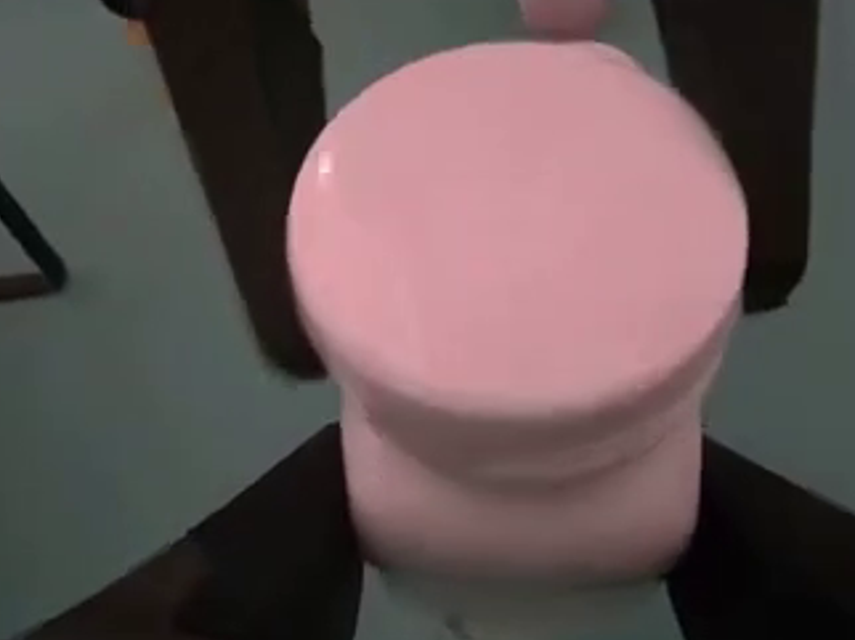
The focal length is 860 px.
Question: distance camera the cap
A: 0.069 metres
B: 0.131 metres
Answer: A

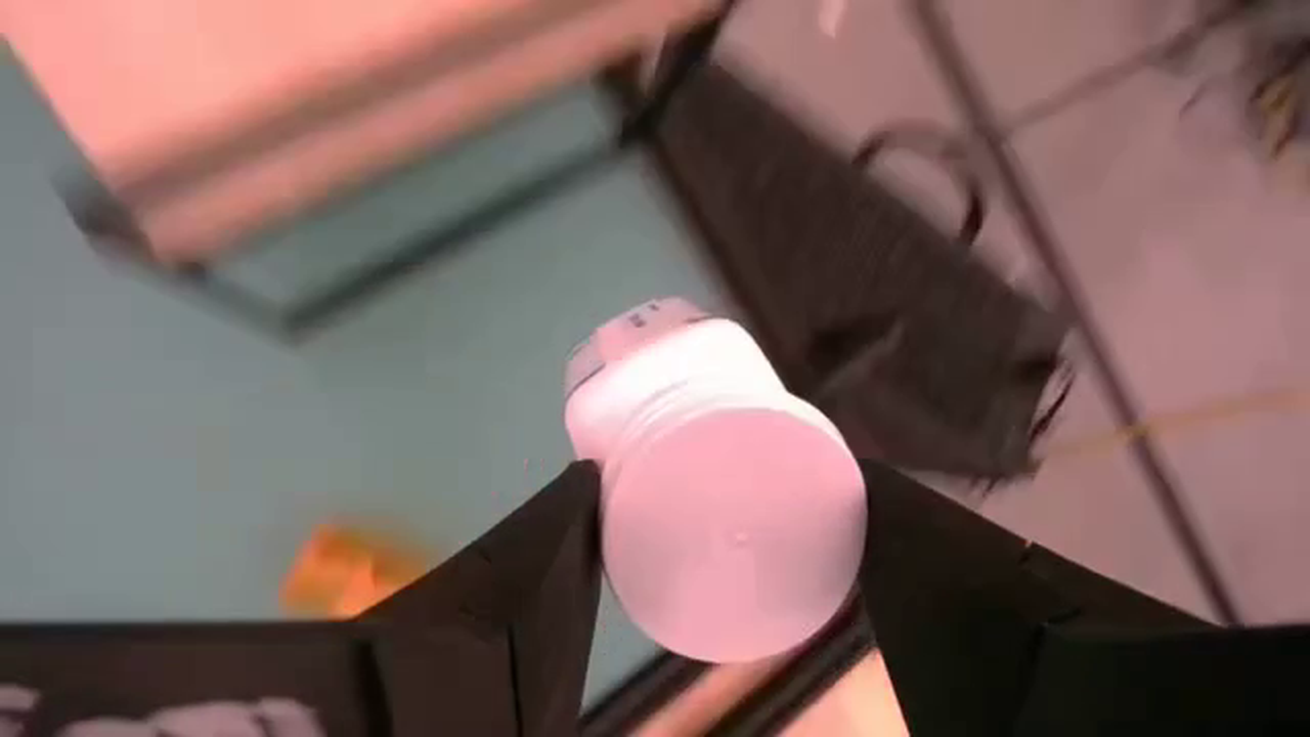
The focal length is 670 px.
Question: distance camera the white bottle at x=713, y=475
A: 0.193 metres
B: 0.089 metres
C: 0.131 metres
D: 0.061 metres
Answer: B

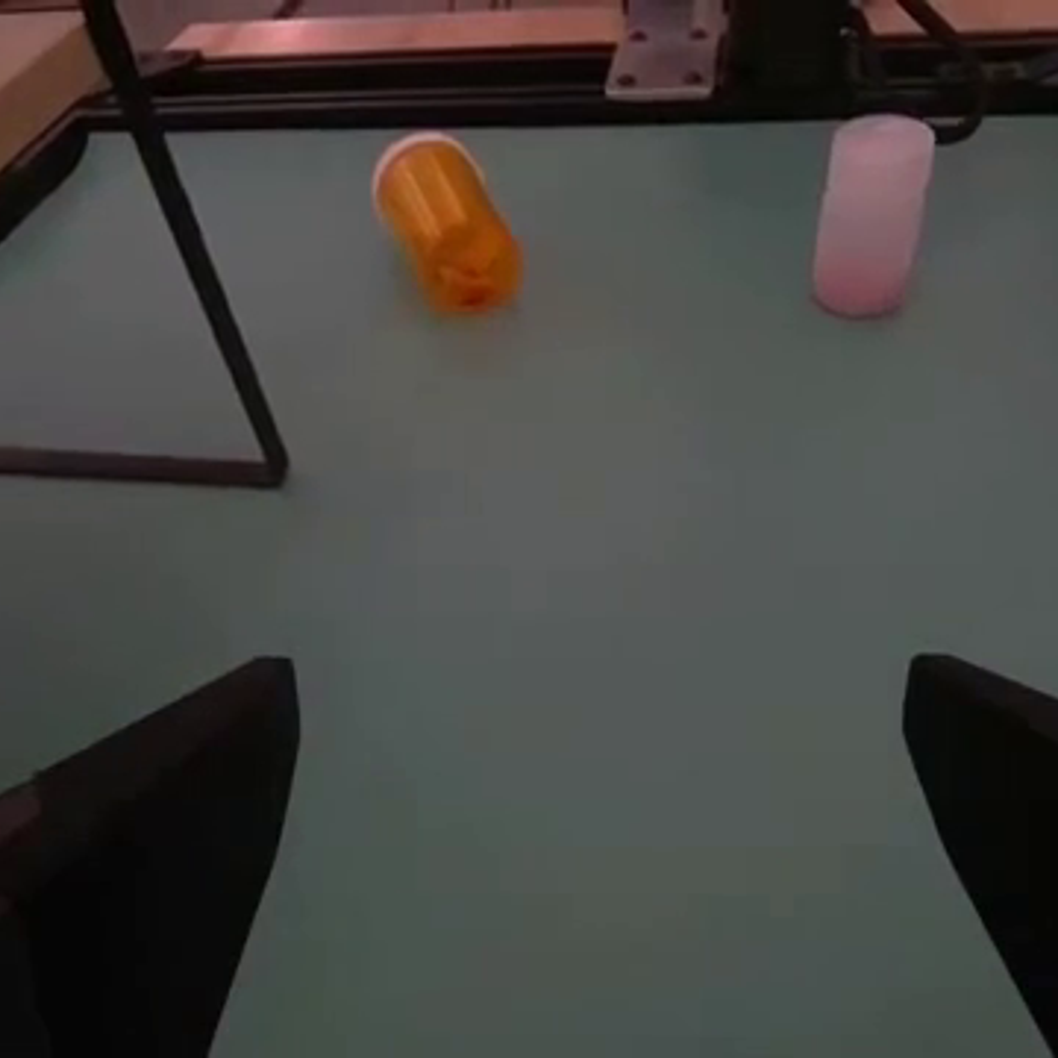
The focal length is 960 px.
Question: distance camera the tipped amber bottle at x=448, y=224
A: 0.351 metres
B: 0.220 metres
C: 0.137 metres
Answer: A

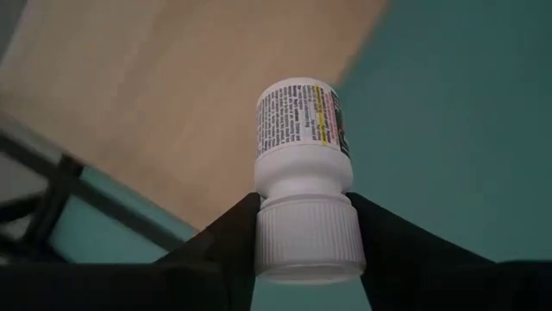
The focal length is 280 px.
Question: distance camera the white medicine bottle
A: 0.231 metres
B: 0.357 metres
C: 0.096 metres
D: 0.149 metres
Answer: C

